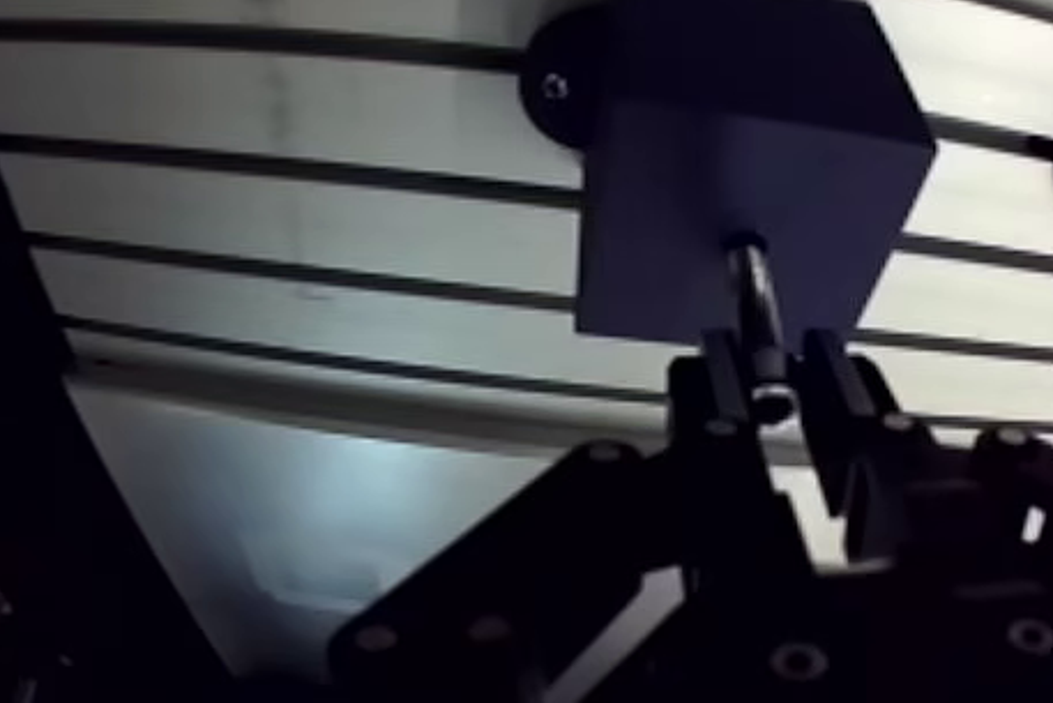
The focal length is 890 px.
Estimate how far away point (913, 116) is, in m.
0.197
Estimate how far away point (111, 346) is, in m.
0.354
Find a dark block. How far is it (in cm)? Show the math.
Pixel: (761, 139)
Edge pixels: (590, 145), (913, 198)
Apparent span = √((913 - 590)² + (198 - 145)²) = 327 px
Actual span ≈ 7.6 cm
Depth = focal length · actual span / apparent span = 890 · 7.6 / 327 = 20.7 cm
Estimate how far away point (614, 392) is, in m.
0.368
